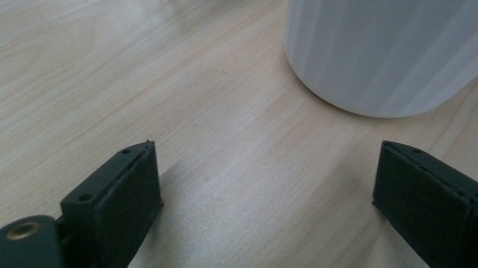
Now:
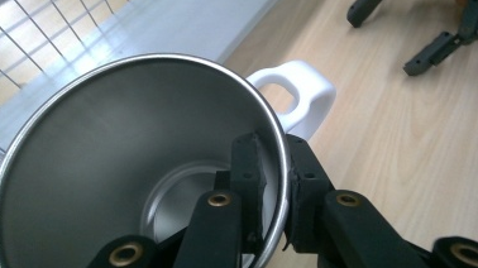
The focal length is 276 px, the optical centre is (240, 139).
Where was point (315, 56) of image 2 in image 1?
out of view
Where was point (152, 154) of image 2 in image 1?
out of view
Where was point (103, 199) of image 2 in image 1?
out of view
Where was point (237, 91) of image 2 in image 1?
out of view
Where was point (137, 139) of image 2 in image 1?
out of view
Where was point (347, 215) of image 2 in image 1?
on the gripper
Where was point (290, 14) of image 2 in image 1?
out of view
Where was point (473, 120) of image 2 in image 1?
out of view
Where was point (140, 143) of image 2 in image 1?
out of view
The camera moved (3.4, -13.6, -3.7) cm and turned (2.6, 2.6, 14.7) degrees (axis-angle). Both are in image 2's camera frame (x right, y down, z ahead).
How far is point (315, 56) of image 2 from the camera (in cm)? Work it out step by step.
In image 1: out of view, so can't triangulate
Estimated depth ≈ 27.3 cm
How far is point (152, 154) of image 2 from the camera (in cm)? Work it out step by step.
In image 1: out of view, so can't triangulate
Estimated depth ≈ 16.8 cm
